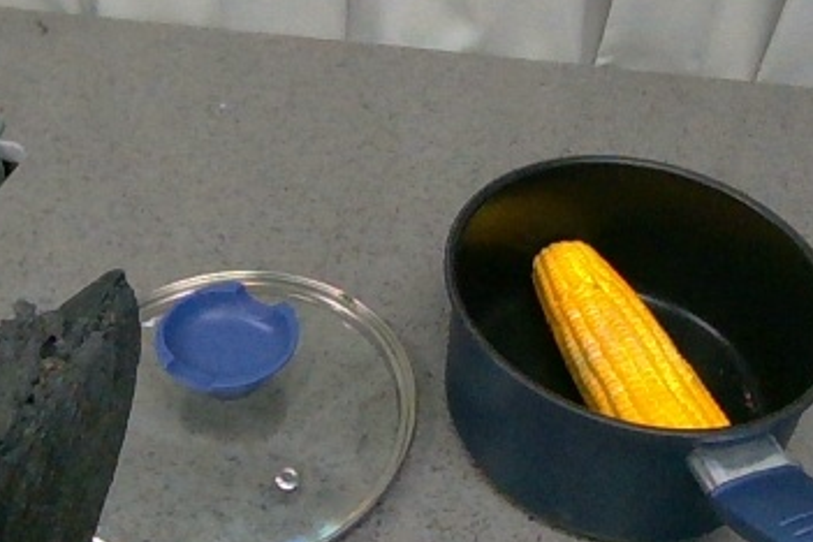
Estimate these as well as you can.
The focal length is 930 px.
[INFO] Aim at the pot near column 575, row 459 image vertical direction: Down.
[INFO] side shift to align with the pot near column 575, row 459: 0.04 m to the right.
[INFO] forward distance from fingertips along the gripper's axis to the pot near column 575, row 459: 0.16 m.
